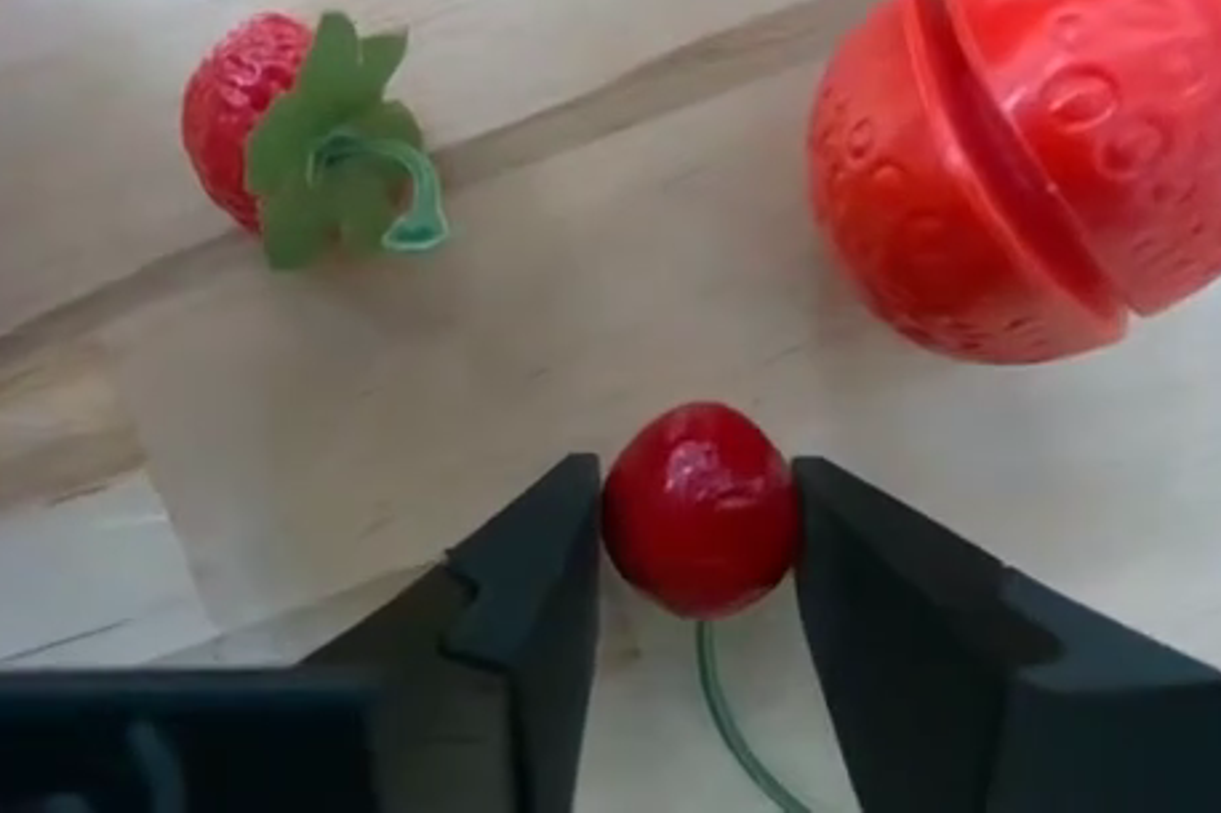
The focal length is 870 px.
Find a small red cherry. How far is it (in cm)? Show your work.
Pixel: (697, 507)
Endpoints: (632, 443), (775, 586)
Span in pixels = sqrt((775 - 632)^2 + (586 - 443)^2) = 202 px
Actual span ≈ 2.2 cm
Depth = focal length * actual span / span in pixels = 870 * 2.2 / 202 = 9.5 cm
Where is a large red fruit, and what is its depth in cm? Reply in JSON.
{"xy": [1059, 121], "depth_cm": 6.7}
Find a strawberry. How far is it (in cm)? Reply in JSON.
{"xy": [278, 121], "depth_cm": 8.6}
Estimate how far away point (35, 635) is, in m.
0.114
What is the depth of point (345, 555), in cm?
11.3
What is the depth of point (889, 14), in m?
0.083
